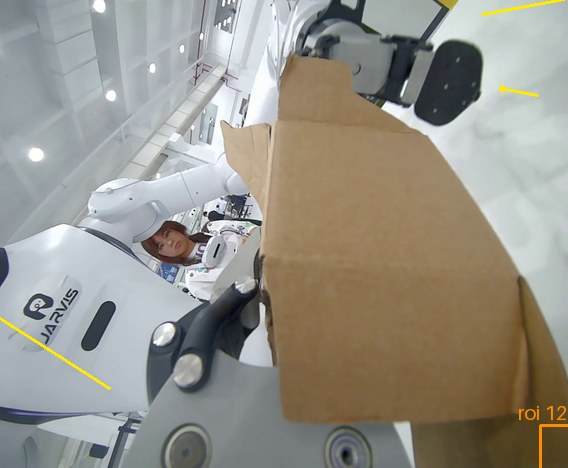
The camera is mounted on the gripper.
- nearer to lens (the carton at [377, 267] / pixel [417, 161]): the carton at [377, 267]
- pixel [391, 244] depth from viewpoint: 65 mm
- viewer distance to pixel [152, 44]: 4374 mm
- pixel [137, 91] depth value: 4632 mm
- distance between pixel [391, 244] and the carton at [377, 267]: 10 mm
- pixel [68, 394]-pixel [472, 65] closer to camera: pixel [472, 65]
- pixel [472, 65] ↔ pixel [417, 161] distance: 115 mm
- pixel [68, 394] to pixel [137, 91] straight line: 6205 mm
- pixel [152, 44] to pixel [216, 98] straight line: 1946 mm
